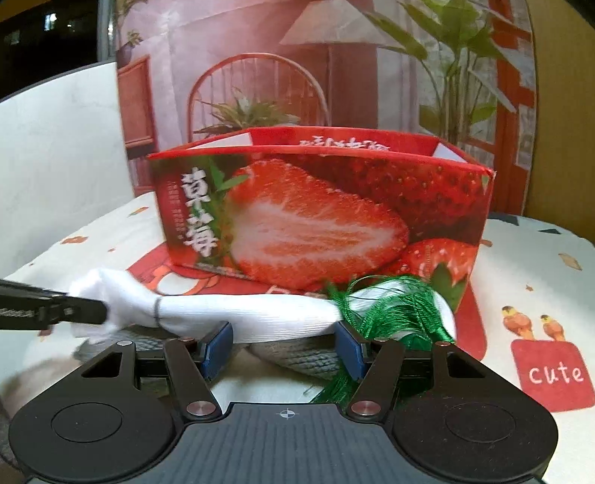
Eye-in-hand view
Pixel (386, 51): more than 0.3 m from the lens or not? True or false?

true

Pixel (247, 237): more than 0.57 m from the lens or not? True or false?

false

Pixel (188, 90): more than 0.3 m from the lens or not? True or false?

true

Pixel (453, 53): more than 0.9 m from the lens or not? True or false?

false

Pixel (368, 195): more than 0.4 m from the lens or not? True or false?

false

